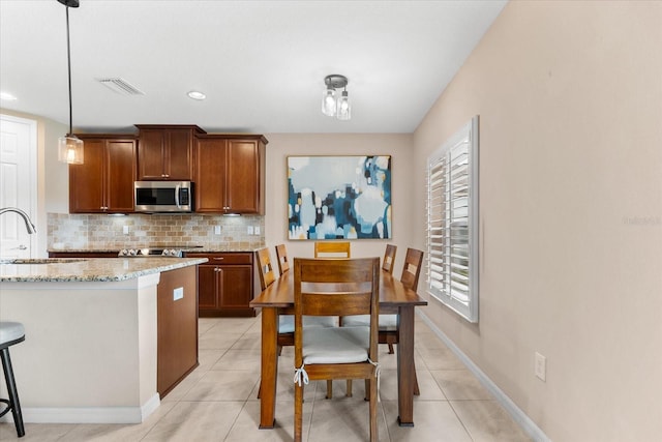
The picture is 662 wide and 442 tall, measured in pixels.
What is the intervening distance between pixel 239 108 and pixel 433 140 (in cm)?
223

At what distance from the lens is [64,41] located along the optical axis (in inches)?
98.2

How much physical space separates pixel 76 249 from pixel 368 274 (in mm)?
4265

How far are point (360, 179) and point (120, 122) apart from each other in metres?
3.27

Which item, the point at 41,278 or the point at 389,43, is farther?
the point at 389,43

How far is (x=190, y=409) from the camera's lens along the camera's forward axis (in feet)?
7.02

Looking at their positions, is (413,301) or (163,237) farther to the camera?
(163,237)

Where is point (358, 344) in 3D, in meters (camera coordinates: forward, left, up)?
(1.84, -0.15, -0.67)

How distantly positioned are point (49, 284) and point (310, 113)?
298 centimetres

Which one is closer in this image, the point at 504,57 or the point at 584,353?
the point at 584,353

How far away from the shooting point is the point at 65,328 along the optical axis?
6.48 feet

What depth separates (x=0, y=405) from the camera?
201 cm

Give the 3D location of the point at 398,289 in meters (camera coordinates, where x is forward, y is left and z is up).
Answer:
(2.17, -0.43, -0.44)

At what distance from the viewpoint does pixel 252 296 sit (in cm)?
429

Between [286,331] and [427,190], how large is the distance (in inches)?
96.4

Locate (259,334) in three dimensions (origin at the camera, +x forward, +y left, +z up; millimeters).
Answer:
(3670, 779, -1234)

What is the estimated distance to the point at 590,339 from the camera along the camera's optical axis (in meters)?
1.40

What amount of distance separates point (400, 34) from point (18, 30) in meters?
2.66

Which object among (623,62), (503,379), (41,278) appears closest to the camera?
(623,62)

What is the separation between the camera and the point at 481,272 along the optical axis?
8.01 feet

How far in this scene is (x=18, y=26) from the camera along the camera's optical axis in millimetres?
2295

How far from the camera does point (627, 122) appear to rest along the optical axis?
1.22m

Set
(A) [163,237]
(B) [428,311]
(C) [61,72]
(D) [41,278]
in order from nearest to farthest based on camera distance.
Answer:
(D) [41,278], (C) [61,72], (B) [428,311], (A) [163,237]
